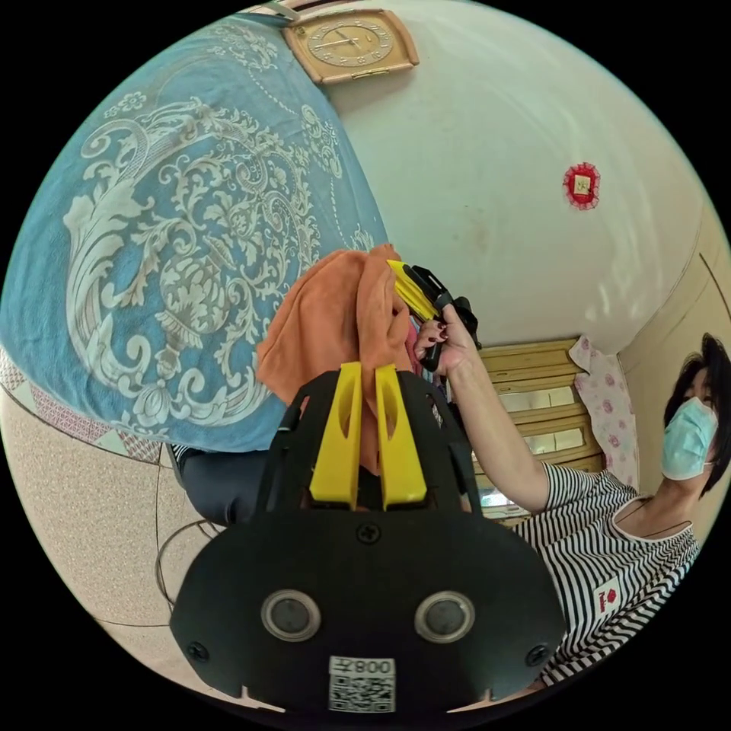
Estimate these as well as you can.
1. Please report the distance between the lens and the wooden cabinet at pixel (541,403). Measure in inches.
65.2in
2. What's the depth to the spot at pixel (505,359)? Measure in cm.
192.9cm
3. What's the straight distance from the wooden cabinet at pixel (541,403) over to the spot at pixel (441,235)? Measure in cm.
178.5cm
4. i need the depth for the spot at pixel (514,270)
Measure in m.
1.192m
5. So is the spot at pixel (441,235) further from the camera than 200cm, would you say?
No
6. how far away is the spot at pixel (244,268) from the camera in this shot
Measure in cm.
21.1cm
